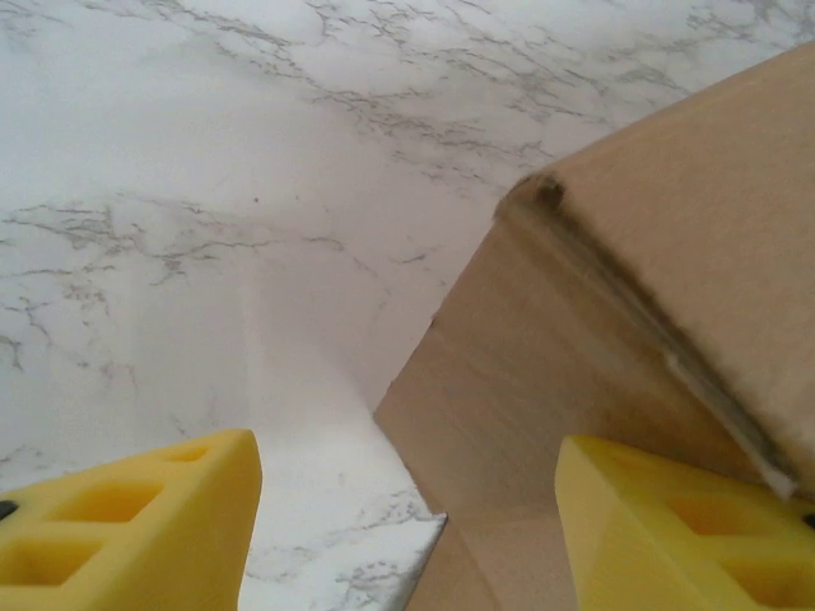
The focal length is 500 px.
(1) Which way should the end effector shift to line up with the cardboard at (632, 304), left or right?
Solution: Right.
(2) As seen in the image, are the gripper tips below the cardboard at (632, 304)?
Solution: Yes.
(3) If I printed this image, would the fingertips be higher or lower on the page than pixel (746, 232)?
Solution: Lower.
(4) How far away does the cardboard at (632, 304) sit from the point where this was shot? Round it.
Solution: About 7 cm.
